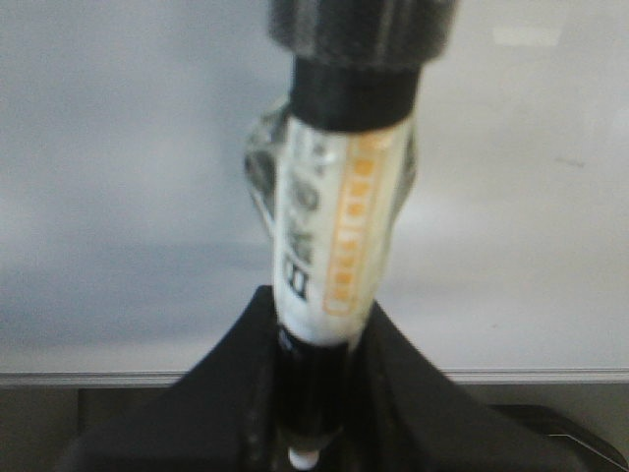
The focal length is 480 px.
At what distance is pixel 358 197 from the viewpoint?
0.221 ft

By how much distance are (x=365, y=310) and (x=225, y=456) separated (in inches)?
1.54

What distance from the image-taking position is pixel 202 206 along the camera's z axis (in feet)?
0.429

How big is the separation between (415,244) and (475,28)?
0.227 feet

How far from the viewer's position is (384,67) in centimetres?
5.7

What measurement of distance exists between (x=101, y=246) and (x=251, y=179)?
0.264 feet

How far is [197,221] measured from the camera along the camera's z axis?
0.446ft

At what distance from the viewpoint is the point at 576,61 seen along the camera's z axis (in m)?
0.091

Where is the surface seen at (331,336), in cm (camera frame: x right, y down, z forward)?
(0.3, 2.1, 8.4)

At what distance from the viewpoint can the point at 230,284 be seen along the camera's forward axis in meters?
0.165

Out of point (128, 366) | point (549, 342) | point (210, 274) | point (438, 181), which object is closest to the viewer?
point (438, 181)

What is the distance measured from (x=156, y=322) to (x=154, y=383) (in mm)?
67

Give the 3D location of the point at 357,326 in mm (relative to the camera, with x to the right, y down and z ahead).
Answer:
(8, 20, 87)

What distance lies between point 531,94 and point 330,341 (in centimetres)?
6.3

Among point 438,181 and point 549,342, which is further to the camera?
point 549,342

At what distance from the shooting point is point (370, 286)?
8.2cm

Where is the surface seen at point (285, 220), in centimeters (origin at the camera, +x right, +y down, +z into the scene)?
(-0.5, 0.1, 7.5)

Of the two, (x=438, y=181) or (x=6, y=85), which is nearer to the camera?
(x=6, y=85)

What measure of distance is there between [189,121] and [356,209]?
0.178 feet

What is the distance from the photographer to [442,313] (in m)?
0.180

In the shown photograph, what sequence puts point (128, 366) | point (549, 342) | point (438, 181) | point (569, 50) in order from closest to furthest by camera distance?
point (569, 50) → point (438, 181) → point (549, 342) → point (128, 366)

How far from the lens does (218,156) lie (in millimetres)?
115
